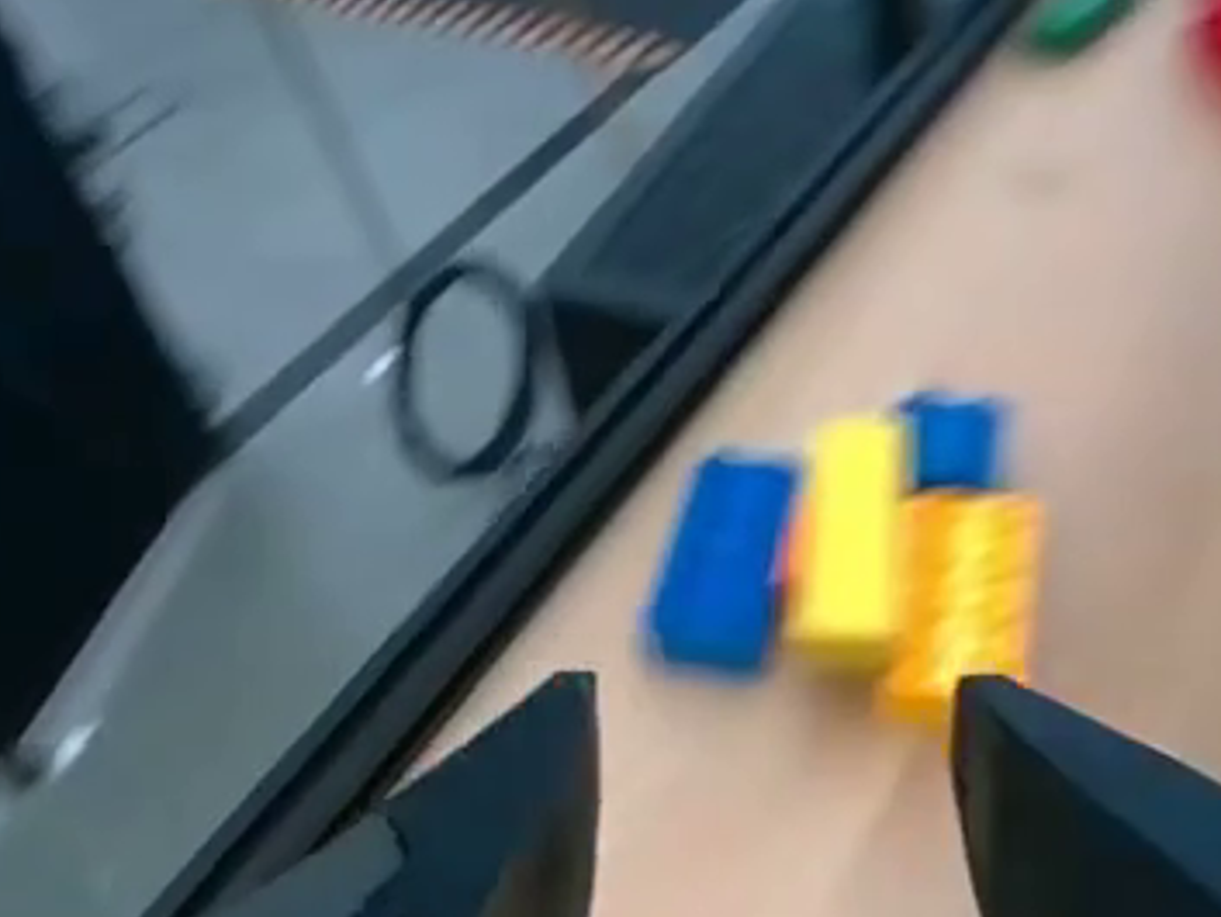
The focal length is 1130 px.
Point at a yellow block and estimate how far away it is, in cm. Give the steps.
Location: (845, 603)
Edge pixels: (798, 536), (898, 545)
Size in the image = √((898 − 798)² + (545 − 536)²) = 100 px
Actual size ≈ 2.5 cm
Distance = focal length × actual size / size in the image = 1130 × 2.5 / 100 = 28.2 cm
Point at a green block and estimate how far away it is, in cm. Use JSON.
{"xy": [1084, 12], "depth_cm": 48.8}
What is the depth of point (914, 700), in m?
0.279
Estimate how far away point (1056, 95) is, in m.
0.473
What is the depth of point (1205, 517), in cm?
32.0
